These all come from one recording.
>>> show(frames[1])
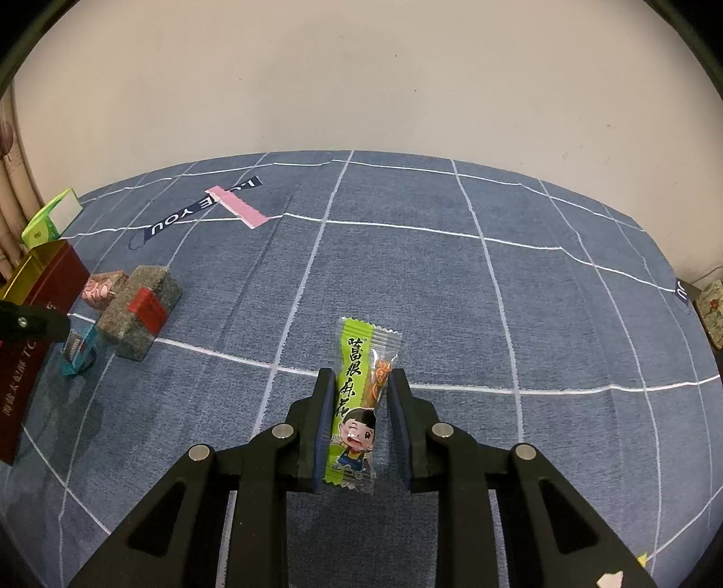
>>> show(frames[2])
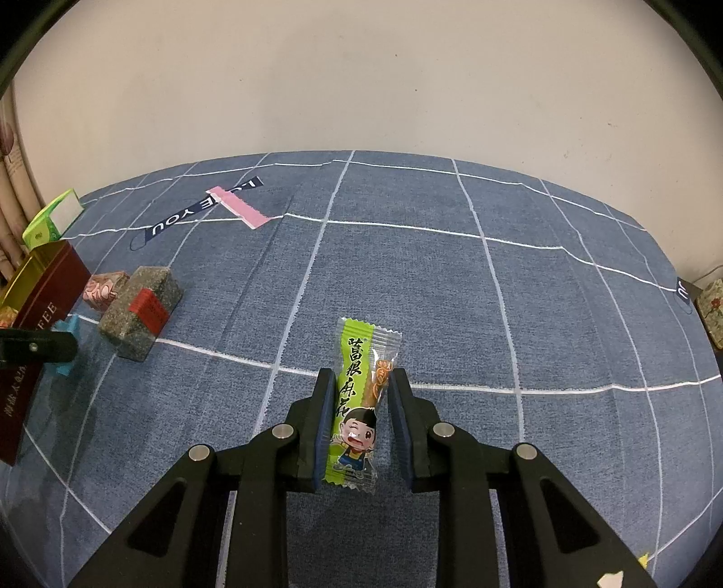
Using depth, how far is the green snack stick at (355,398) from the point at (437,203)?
Best guess: 0.191 meters.

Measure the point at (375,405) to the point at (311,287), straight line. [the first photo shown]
I'd say 0.087 meters.

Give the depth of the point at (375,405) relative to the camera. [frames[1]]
0.105 meters, roughly.

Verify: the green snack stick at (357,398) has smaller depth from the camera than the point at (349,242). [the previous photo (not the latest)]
Yes.

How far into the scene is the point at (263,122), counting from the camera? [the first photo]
Somewhere near 0.297 meters.

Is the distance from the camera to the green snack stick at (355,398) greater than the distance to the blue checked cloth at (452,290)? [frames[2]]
No.

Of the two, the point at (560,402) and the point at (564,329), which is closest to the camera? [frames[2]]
That would be the point at (560,402).

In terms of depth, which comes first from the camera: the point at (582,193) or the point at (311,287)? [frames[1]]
The point at (311,287) is closest.

